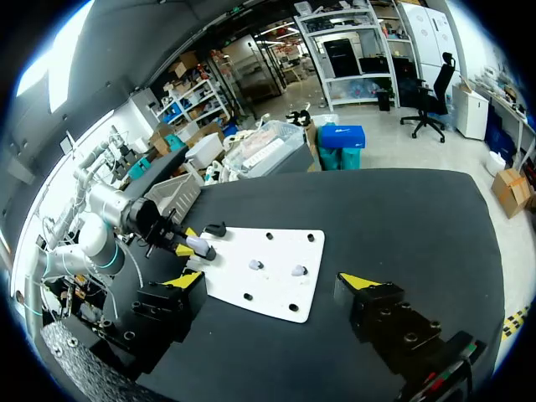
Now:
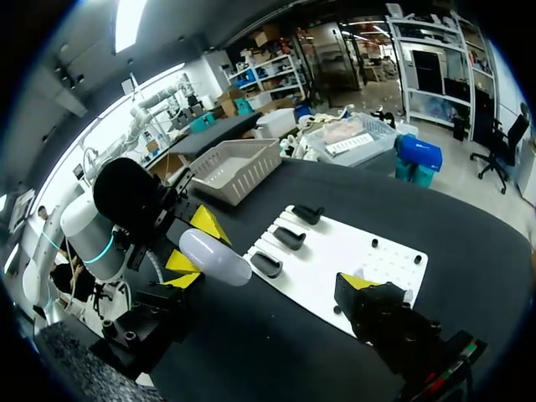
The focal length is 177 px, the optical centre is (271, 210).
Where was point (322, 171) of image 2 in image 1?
[230, 189]
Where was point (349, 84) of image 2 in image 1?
[271, 91]
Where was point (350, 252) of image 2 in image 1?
[251, 249]
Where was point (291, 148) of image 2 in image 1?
[216, 173]
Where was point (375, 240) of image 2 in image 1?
[269, 233]
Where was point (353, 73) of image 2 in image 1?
[273, 80]
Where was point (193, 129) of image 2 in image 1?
[132, 176]
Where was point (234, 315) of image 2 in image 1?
hidden
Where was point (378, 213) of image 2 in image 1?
[275, 210]
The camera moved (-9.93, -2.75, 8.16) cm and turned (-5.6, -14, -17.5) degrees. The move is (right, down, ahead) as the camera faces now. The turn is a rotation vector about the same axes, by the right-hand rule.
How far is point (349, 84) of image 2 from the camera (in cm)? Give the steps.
Match in image 1: (271, 91)
Lens distortion: too large to triangulate
Estimated depth: about 380.5 cm
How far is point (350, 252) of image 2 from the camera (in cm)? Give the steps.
Match in image 1: (251, 249)
Lens distortion: too large to triangulate
Estimated depth: about 25.9 cm
